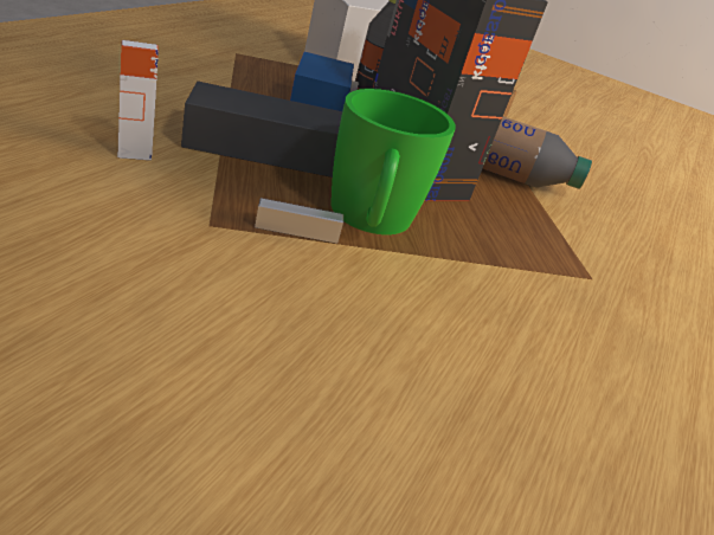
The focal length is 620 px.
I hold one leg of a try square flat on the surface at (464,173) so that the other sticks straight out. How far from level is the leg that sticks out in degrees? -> approx. 0 deg
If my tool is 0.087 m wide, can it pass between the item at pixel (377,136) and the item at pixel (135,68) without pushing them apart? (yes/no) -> yes
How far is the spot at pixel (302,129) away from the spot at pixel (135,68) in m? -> approx. 0.138 m
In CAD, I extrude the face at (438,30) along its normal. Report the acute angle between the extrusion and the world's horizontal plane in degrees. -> approx. 0 deg
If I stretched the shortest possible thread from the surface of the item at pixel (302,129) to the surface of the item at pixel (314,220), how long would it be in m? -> approx. 0.092 m
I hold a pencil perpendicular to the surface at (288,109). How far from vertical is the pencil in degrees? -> approx. 0 deg
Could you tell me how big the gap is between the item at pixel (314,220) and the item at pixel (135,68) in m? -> approx. 0.109 m
